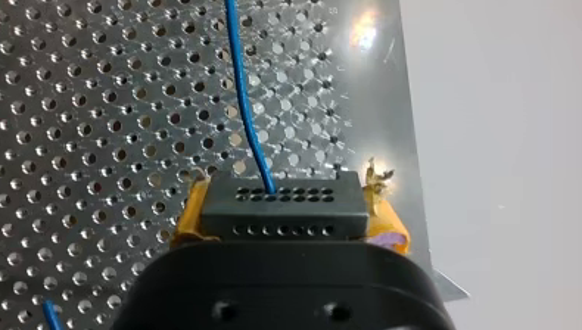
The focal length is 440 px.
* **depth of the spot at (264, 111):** 32.2 centimeters
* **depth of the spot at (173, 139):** 31.3 centimeters
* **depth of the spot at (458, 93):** 34.8 centimeters
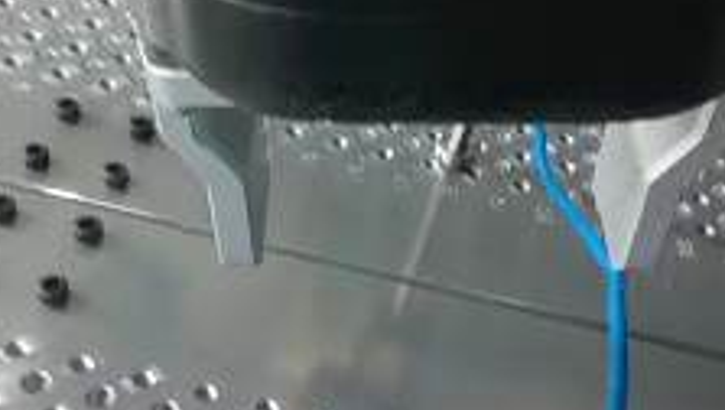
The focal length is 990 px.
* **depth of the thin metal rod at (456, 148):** 41.9 centimeters
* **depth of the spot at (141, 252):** 35.3 centimeters
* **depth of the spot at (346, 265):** 36.9 centimeters
